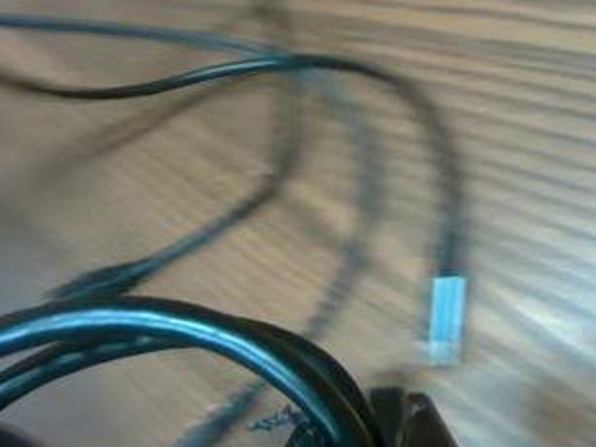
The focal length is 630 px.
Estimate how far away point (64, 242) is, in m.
0.276
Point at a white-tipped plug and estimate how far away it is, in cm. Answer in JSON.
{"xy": [446, 322], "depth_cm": 20.3}
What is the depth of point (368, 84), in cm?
24.2
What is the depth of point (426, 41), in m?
0.238
